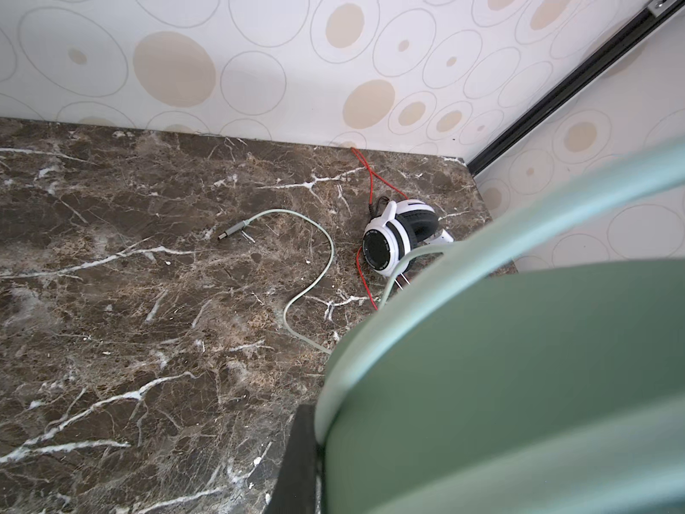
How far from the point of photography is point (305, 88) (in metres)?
0.48

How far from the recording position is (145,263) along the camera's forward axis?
0.37m

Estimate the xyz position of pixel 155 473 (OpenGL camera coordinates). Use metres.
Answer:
(-0.202, -0.217, -0.296)

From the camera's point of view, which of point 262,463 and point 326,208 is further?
point 326,208

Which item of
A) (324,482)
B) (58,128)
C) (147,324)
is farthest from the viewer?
(58,128)

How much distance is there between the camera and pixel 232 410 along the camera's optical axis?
0.35 meters

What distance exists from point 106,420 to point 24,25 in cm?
41.8

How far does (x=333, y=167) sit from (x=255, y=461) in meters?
0.48

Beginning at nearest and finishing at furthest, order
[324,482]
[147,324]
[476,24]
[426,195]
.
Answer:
[324,482]
[147,324]
[476,24]
[426,195]

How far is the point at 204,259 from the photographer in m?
0.41

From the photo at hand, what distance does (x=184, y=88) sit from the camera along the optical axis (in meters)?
0.42

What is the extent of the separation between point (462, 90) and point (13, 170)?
2.440 feet

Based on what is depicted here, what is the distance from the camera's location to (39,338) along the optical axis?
0.29 m

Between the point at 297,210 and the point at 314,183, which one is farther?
the point at 314,183

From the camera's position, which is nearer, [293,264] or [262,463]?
[262,463]

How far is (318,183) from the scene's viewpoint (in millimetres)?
558

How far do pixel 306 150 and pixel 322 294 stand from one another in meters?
0.28

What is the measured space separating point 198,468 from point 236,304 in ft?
0.60

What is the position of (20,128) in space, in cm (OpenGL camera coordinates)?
(-43.8, 16.3, -36.0)

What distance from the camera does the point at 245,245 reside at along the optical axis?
442 millimetres

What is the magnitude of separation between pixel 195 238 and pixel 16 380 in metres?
0.23

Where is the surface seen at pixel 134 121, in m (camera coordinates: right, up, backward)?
(-0.328, 0.199, -0.429)

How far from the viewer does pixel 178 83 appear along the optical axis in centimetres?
40.7
